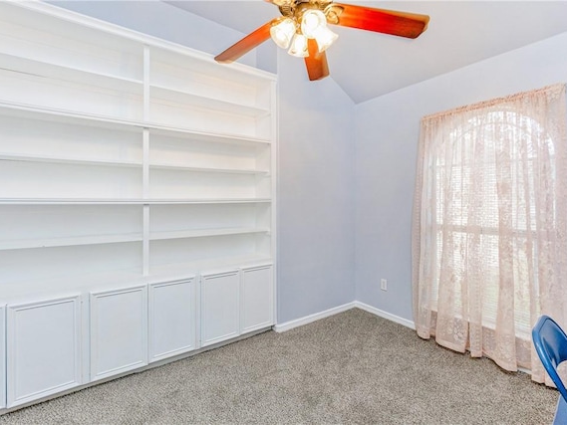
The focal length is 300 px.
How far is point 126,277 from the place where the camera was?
7.33 ft

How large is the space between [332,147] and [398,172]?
0.73 meters

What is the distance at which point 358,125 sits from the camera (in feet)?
11.4

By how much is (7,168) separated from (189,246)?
4.53 feet

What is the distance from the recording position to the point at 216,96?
283 centimetres

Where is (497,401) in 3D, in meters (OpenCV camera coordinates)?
(1.33, 1.18, 1.92)

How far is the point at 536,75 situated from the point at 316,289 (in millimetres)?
2509

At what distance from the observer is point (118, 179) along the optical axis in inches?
93.4

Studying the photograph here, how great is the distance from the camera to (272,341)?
106 inches

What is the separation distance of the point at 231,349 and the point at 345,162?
7.37ft

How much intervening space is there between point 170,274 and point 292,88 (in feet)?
6.72

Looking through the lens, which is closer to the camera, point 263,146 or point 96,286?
point 96,286

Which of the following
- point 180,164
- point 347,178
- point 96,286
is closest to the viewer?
point 96,286

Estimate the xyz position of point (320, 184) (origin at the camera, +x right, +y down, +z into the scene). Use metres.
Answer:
(0.39, -0.30, 3.21)

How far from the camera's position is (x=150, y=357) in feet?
7.26

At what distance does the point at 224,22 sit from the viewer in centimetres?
272

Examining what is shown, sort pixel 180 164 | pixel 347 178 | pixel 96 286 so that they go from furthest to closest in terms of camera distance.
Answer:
1. pixel 347 178
2. pixel 180 164
3. pixel 96 286

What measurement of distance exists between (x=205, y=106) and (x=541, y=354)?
2.73m

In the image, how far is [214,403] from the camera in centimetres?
188

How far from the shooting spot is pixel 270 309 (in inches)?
112

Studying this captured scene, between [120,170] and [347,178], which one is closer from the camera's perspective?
[120,170]

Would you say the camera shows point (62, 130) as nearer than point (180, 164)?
Yes

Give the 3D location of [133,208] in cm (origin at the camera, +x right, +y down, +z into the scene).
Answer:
(-122, -3, 244)
